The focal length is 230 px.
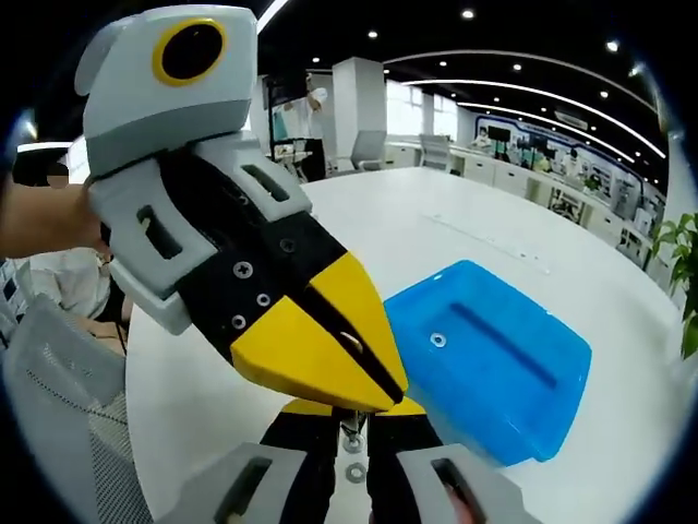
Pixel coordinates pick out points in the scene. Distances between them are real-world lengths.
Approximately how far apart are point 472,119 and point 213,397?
265.09 inches

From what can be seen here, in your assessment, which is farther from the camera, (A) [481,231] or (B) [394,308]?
(A) [481,231]

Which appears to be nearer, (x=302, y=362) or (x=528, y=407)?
(x=302, y=362)

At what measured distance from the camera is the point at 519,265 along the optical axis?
0.303 metres

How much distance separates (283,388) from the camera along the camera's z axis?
0.059m

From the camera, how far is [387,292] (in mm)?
264

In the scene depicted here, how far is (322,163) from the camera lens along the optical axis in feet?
7.084

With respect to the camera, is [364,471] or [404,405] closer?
[404,405]

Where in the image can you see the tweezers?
[349, 429]

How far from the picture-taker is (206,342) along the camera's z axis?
202 millimetres

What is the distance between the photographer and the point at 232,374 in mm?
174

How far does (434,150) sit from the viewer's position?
7.465ft

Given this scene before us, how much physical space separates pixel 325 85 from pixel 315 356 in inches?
189.76

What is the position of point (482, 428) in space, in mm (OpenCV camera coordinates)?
(88, 102, 112)

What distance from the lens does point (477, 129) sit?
446.1 centimetres

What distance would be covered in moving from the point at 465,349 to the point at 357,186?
60.0 cm

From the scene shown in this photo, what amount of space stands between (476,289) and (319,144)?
7.586ft

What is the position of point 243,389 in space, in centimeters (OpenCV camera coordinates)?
(-9.2, 9.4, 16.3)
